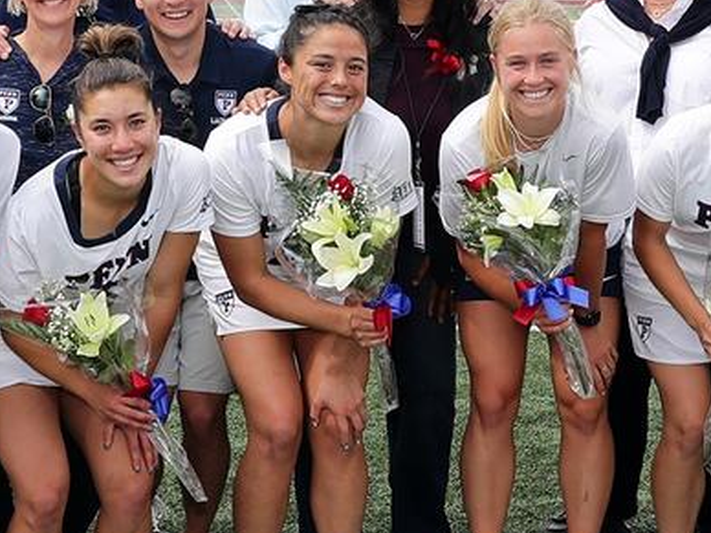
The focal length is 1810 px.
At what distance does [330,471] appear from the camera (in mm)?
4772

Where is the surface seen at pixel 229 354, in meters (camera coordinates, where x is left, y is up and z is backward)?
(0.33, -0.23, -4.77)

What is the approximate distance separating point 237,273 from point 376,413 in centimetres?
268

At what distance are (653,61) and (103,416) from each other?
190 centimetres

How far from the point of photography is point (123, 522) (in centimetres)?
457

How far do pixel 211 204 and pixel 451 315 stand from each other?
2.87ft

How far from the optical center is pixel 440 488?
17.9ft

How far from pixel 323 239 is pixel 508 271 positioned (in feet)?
1.76

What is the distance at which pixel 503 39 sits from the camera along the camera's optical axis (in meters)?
4.61

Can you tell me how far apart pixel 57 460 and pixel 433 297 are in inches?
46.1

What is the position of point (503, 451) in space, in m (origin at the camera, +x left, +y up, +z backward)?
(-0.40, -0.50, -4.92)

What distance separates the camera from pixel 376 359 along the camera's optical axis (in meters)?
4.97

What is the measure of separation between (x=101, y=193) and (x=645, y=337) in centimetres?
156

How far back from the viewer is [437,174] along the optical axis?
16.8ft

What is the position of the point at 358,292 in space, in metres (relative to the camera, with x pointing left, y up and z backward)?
(-0.01, -0.06, -4.63)

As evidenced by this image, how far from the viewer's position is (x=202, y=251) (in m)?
4.99

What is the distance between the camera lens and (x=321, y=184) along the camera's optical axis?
4573 millimetres

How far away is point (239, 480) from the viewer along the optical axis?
470 centimetres
